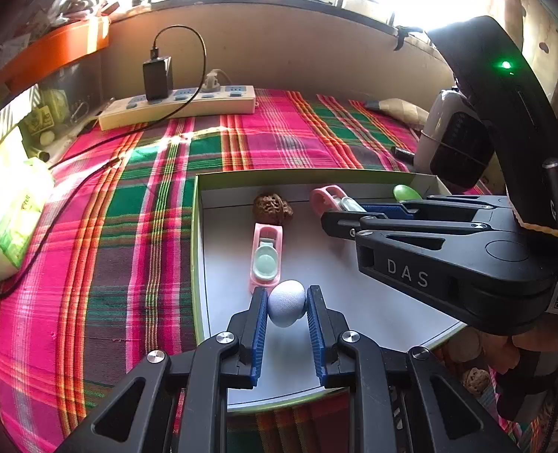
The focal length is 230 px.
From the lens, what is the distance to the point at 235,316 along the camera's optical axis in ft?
0.311

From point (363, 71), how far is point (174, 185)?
20.10 inches

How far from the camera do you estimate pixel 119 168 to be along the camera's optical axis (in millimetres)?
203

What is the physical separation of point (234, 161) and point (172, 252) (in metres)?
0.114

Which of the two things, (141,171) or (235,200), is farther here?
(141,171)

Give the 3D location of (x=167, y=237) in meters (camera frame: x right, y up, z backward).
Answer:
(-0.083, -0.008, -0.157)

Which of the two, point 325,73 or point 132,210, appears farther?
point 325,73

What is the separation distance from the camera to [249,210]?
0.181 metres

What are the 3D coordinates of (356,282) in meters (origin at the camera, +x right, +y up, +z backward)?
(0.054, -0.040, -0.152)

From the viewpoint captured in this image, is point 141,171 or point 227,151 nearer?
point 141,171

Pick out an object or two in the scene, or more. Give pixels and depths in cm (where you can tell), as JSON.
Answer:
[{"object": "shallow box", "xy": [197, 242]}, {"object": "walnut", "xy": [273, 207], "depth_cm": 15.6}, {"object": "clip", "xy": [333, 199], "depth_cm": 16.0}, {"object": "pale ball", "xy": [287, 307], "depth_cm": 10.8}]

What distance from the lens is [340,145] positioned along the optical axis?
0.275 meters

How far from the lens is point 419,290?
65mm

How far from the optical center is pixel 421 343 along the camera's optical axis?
0.124m

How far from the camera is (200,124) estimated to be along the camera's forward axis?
0.899 ft

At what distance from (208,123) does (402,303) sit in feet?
0.978

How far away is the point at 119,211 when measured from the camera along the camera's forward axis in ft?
0.546

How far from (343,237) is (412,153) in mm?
240
